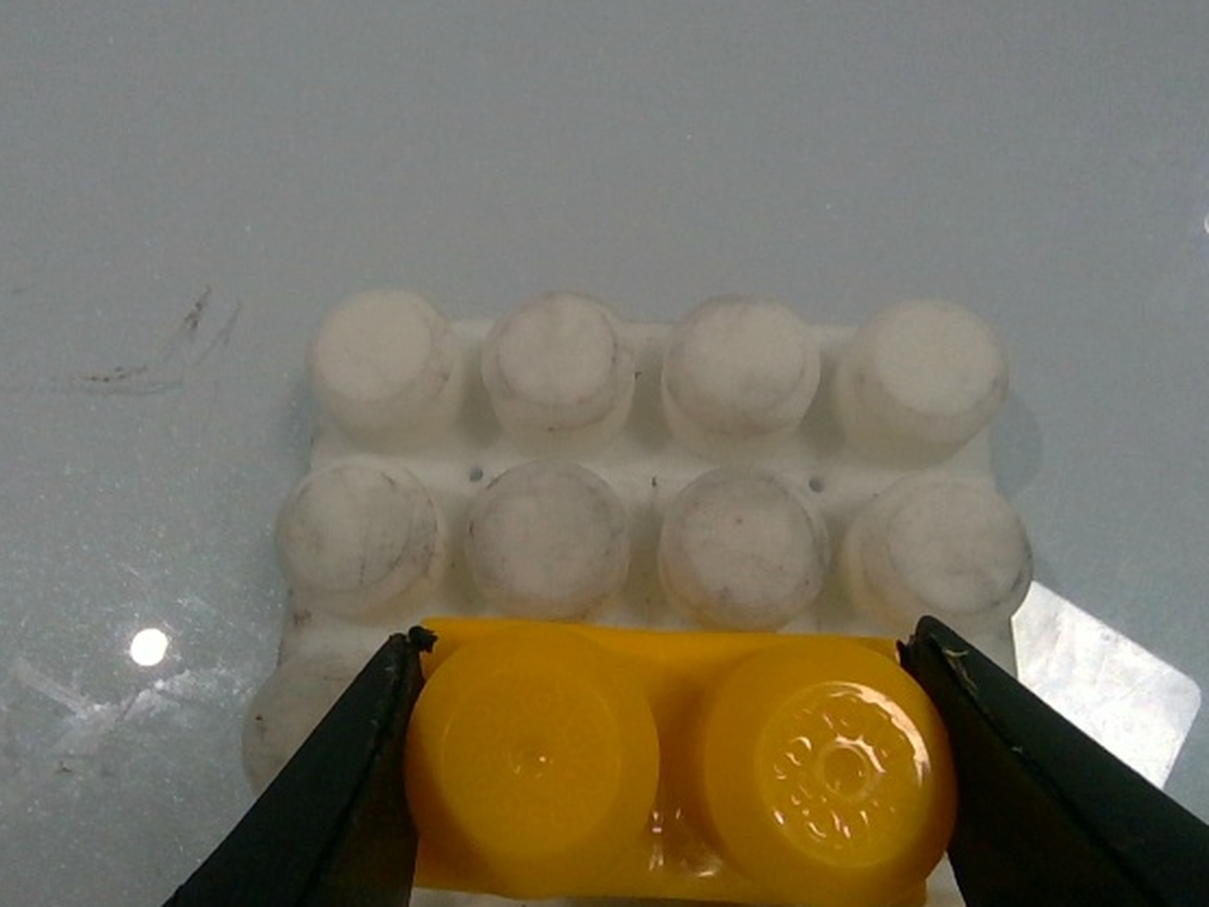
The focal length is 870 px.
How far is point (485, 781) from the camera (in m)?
0.081
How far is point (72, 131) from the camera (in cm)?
21.0
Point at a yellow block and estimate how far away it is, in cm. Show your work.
Pixel: (746, 768)
Opposite edges: (407, 754), (952, 777)
Apparent span = sqrt((952 - 407)^2 + (777 - 754)^2) = 545 px
True span ≈ 5.3 cm
Distance = focal length * true span / apparent span = 870 * 5.3 / 545 = 8.5 cm
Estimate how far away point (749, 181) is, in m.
0.193
